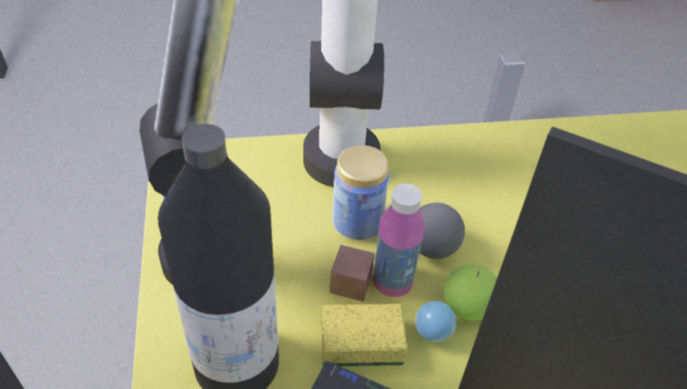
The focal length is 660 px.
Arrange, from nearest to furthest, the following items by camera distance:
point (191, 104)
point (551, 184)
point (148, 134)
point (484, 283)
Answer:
point (551, 184)
point (191, 104)
point (148, 134)
point (484, 283)

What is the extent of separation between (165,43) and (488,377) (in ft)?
7.364

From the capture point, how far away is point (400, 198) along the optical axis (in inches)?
26.03

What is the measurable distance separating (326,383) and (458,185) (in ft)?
1.143

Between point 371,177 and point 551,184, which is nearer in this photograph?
point 551,184

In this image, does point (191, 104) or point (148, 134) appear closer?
point (191, 104)

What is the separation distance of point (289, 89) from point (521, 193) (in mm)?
1573

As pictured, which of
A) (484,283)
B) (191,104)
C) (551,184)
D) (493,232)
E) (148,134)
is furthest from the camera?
(493,232)

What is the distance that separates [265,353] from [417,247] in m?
0.194

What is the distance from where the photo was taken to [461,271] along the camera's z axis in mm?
717

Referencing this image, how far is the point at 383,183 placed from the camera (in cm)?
75.3

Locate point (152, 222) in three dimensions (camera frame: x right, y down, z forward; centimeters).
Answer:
(-23.4, 3.4, 81.5)

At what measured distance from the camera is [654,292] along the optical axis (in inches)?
15.34

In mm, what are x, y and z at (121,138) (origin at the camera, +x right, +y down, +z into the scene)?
(-715, -181, 2135)

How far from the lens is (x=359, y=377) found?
25.72 inches

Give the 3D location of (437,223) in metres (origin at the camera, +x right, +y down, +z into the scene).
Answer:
(0.106, 0.032, 0.749)

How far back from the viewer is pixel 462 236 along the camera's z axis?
2.501ft

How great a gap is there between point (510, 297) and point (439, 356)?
26.8 centimetres

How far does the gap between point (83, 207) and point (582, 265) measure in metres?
1.766

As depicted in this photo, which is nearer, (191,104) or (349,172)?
(191,104)

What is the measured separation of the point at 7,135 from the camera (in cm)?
212.1

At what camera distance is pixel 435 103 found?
7.633 feet

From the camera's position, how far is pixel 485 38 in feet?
8.600
